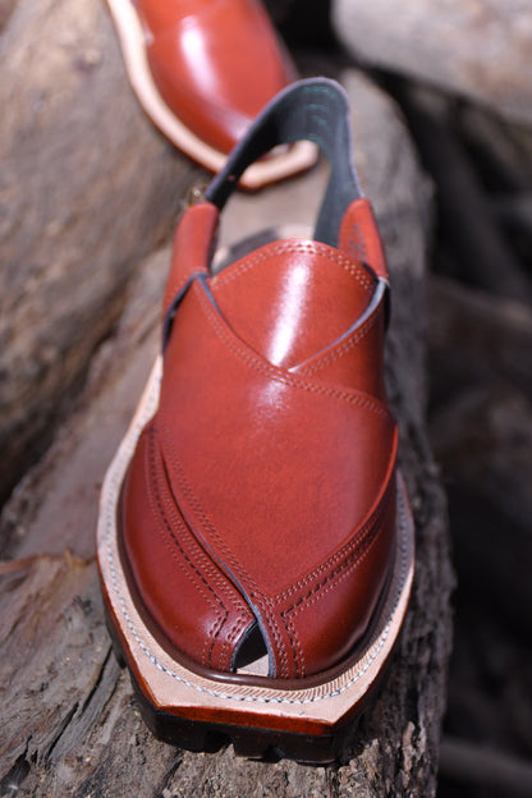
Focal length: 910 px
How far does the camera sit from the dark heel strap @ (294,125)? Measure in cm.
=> 41.2
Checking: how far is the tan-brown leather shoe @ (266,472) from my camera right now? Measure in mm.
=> 310
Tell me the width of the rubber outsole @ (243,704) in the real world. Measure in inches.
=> 4.4
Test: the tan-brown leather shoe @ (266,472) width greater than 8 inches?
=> no
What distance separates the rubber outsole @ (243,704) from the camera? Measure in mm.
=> 285
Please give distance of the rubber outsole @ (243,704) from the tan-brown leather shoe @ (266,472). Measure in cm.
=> 7.5
